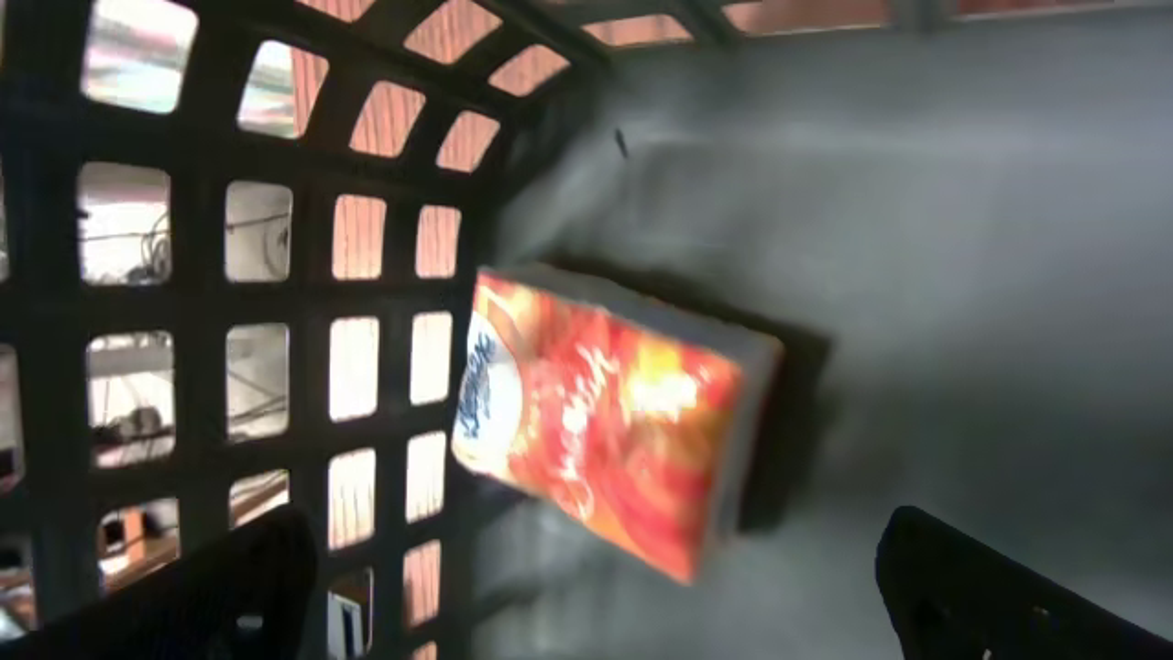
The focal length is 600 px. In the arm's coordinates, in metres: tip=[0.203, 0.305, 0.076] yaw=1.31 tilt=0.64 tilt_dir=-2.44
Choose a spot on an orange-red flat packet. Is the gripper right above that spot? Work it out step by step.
Orange-red flat packet: at (614, 440)
Where the gripper would land: (668, 481)
Offset right in the picture ≈ -0.013 m
Offset up in the picture ≈ 0.006 m
Picture right, in the arm's axes = (cos(yaw), sin(yaw)) = (cos(1.31), sin(1.31)) = (0.258, 0.966)
Picture up, in the arm's axes = (-sin(yaw), cos(yaw)) = (-0.966, 0.258)
Move = offset right × picture right + offset up × picture up = -0.013 × (0.258, 0.966) + 0.006 × (-0.966, 0.258) = (-0.009, -0.011) m
Goal = tip + move = (0.203, 0.305) + (-0.009, -0.011) = (0.194, 0.294) m
Distance to move = √((-0.009)² + (-0.011)²) = 0.014 m
Lined up (within 0.02 m)? 0.014 < 0.02, so yes
